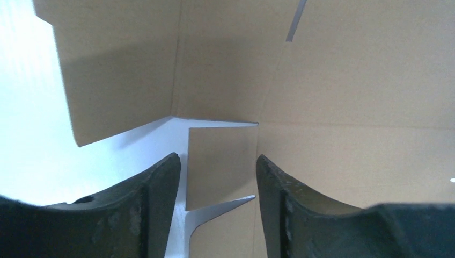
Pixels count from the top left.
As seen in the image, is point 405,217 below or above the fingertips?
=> below
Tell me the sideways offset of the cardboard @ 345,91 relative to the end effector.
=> 9.8 centimeters to the right
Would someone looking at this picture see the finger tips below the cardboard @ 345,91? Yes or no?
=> yes
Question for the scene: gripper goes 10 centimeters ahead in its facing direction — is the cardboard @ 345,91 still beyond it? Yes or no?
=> no
